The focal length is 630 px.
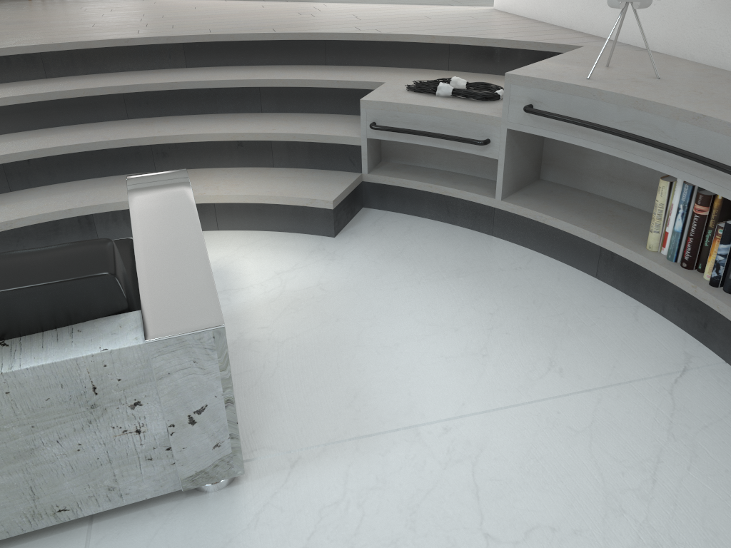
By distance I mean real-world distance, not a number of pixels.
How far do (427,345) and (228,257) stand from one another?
100 cm

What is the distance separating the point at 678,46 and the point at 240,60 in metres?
2.19

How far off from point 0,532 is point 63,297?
2.07 feet

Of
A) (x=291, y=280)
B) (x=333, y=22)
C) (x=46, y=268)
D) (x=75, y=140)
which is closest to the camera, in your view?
(x=46, y=268)

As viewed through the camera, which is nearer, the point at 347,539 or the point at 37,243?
the point at 347,539

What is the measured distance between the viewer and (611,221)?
7.98ft

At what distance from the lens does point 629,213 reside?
2494 millimetres

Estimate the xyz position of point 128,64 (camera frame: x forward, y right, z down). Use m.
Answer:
(3.45, -1.29, -1.04)

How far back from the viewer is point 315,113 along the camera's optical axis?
10.7ft

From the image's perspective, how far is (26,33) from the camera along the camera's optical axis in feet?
11.9

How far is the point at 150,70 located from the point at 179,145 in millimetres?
725

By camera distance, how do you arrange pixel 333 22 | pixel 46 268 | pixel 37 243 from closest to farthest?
pixel 46 268 → pixel 37 243 → pixel 333 22

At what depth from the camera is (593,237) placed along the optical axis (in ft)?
7.72

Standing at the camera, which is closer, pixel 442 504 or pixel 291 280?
pixel 442 504

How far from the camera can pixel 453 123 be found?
8.67 feet

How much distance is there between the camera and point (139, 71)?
11.3 ft

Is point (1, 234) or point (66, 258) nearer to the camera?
point (66, 258)

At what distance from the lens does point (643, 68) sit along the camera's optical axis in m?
2.43

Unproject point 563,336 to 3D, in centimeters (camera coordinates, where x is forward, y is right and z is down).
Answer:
(207, 65, 27)

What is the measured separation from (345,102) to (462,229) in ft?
3.07

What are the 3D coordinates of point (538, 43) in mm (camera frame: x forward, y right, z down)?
(2994, 819, -1003)

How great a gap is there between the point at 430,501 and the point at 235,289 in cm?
119

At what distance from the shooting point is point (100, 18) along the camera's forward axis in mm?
4132
